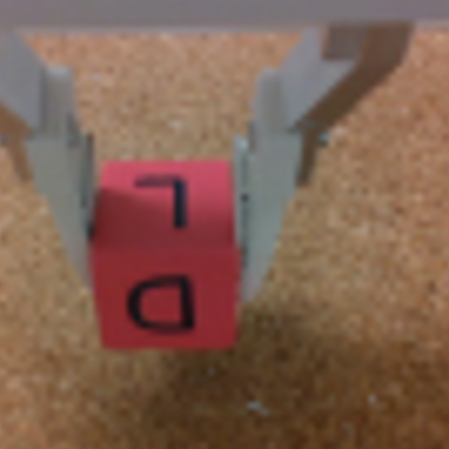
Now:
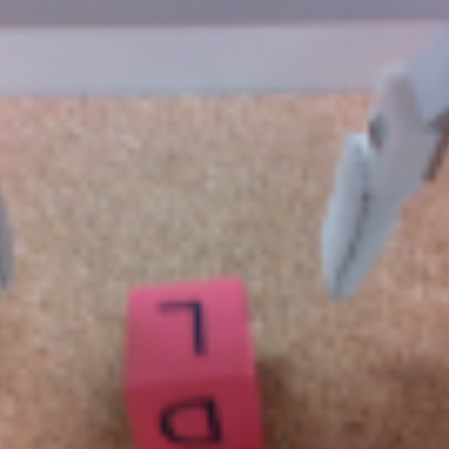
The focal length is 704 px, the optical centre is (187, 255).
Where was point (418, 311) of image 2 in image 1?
[360, 246]
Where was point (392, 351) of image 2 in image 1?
[328, 284]
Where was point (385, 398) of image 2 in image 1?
[315, 328]
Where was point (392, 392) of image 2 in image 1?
[322, 322]
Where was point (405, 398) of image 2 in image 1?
[334, 328]
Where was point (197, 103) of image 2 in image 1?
[173, 43]
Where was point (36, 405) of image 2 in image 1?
out of view
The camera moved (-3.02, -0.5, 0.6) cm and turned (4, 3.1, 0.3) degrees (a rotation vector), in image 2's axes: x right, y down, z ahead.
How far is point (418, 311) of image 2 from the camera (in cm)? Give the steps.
In image 1: (360, 246)
Lens distortion: small
Without the rotation = (360, 246) rotated by (-4, -3.1, -0.3) degrees = (320, 294)
Disparity in x = 320 − 418 = -98 px
Pixels from centre = 320 − 187 = 133 px
Depth = (focal length × move right − pixels from centre × move ahead) / disparity = (704 × (-3.02) − 133 × 0.6) / (-98) = (-2126.08 − 79.8) / (-98) = -2205.88 / (-98) = 22.5 cm
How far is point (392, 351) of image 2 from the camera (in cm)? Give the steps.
In image 1: (328, 284)
Lens distortion: small
Without the rotation = (328, 284) rotated by (-4, -3.1, -0.3) degrees = (290, 332)
Disparity in x = 290 − 392 = -102 px
Pixels from centre = 290 − 187 = 103 px
Depth = (focal length × move right − pixels from centre × move ahead) / disparity = (704 × (-3.02) − 103 × 0.6) / (-102) = (-2126.08 − 61.8) / (-102) = -2187.88 / (-102) = 21.4 cm
